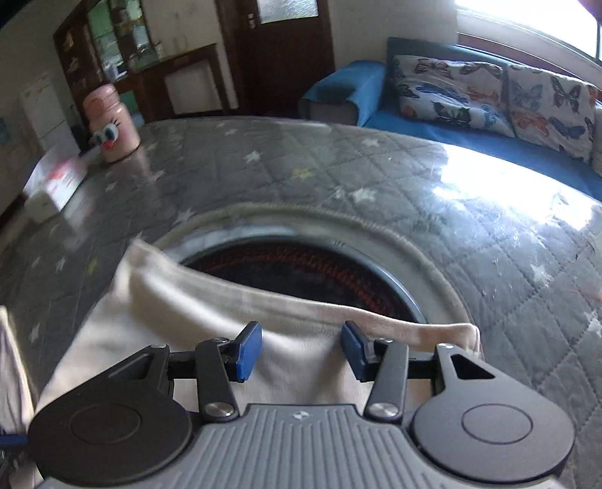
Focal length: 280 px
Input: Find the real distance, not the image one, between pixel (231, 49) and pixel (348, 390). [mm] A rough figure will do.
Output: 2290mm
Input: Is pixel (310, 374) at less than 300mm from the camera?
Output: yes
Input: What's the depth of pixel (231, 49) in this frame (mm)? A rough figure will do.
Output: 1615mm
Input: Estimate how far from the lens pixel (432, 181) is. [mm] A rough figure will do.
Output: 254mm
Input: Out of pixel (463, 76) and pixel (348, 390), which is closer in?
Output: pixel (348, 390)
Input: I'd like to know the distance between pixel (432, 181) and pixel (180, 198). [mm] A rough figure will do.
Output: 272mm
